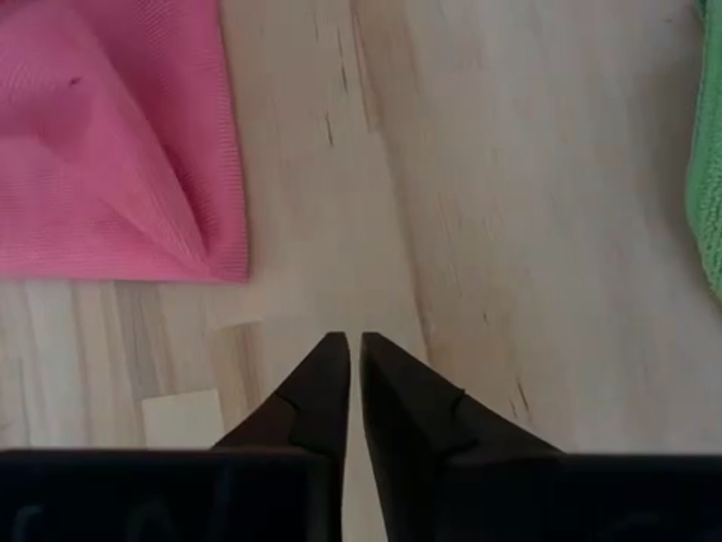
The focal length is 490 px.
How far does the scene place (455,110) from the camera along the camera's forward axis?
0.19 m

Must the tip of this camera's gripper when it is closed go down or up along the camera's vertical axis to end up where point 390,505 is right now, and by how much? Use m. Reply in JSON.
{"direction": "down", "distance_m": 0.020}

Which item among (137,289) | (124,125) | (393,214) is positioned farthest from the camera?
(137,289)

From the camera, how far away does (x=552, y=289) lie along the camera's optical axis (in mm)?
182

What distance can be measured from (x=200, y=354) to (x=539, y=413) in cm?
14.0

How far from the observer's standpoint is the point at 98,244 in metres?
0.21

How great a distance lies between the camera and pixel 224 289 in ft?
0.69

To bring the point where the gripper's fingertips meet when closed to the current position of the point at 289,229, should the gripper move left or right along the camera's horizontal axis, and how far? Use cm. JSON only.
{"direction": "left", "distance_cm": 3.1}

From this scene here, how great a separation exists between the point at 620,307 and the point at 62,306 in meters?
0.25

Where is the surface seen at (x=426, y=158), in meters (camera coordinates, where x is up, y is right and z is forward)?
(0.044, 0.025, 0.194)

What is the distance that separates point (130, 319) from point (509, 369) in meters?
0.17

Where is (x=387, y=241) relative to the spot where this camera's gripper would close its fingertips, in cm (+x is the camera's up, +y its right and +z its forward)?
(3.2, 1.0, 8.6)

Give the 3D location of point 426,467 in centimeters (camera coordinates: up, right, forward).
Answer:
(-2.6, 0.9, 6.6)

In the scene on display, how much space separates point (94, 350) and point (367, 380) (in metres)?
0.19

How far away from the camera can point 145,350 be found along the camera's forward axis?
0.22m

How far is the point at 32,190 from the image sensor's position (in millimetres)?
225

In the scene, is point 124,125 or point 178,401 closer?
point 124,125

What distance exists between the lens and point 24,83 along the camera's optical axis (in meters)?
0.15

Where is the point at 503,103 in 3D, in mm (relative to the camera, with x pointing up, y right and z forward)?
(63, 53, 189)

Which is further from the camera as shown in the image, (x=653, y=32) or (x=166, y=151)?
(x=166, y=151)

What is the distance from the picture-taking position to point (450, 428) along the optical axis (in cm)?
6.5

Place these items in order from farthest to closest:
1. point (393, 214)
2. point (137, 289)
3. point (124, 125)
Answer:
point (137, 289)
point (393, 214)
point (124, 125)

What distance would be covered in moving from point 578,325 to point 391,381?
4.83 inches

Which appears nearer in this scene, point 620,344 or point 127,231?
point 620,344

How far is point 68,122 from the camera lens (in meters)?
0.17

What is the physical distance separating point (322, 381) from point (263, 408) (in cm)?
1.3

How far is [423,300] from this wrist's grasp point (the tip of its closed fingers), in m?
0.09
